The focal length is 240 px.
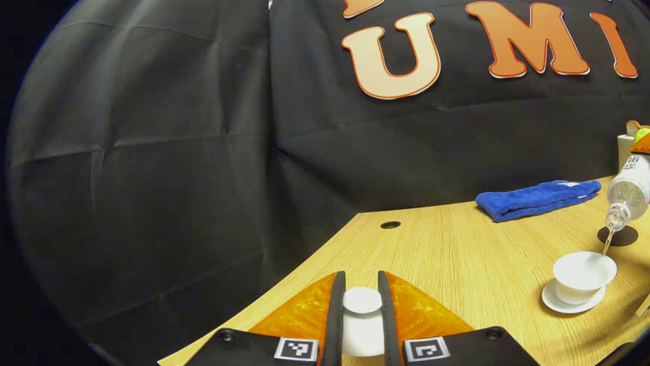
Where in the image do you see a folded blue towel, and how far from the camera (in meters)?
[535,197], 0.435 meters

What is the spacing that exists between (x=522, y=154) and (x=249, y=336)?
0.764m

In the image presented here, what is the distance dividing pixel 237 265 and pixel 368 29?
0.915 meters

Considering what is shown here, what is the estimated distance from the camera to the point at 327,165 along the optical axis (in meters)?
0.833

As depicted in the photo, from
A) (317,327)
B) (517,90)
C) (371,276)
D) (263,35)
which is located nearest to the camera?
(317,327)

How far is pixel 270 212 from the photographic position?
68.7cm

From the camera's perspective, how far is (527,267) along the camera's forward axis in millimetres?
258

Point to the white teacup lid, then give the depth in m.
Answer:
(362, 322), 0.097 m

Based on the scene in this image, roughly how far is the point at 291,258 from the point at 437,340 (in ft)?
2.364

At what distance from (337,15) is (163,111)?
69.3cm

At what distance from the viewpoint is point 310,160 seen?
0.843 m

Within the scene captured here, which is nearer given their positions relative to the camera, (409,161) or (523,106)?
(523,106)

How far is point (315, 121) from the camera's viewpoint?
2.644 feet

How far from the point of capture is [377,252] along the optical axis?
501 millimetres

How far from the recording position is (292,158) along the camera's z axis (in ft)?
2.817

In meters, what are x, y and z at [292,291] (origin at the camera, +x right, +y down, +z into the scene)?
(-0.064, 0.217, 0.378)

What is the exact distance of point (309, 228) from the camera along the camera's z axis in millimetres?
919

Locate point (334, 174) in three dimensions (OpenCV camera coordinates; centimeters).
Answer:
(3.5, -3.4, 83.7)

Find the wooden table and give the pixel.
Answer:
[468, 267]

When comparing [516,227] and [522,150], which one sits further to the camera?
[522,150]
